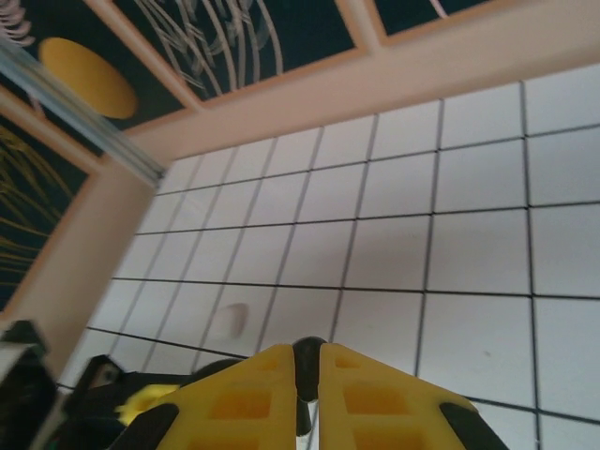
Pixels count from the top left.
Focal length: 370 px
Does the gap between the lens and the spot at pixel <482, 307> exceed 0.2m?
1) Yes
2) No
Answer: 1
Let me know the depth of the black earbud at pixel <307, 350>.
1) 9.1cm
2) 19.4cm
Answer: 1
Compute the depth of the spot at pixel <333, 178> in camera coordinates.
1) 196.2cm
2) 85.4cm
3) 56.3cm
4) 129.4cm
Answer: 3
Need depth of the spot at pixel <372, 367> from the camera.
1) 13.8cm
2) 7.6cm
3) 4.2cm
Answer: 2
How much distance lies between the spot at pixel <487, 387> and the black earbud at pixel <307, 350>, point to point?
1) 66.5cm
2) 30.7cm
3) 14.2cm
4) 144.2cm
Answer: 2
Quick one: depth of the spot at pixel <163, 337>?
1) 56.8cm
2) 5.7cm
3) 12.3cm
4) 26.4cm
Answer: 1
